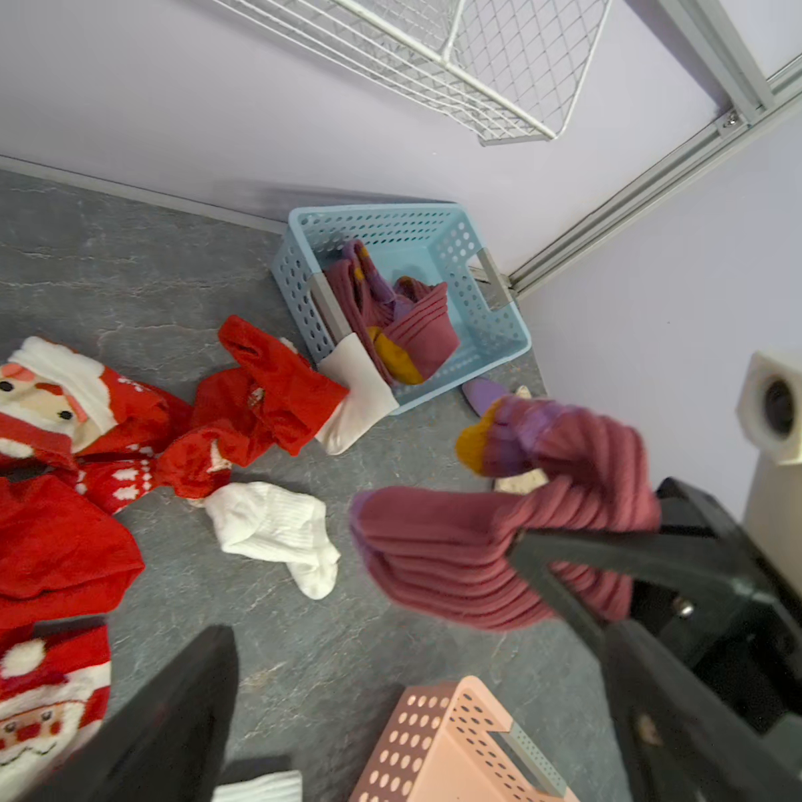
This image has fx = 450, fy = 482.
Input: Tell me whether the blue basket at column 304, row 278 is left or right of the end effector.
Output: Pretty sure it's left.
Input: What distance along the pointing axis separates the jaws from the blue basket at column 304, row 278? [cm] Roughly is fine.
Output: 39 cm or so.
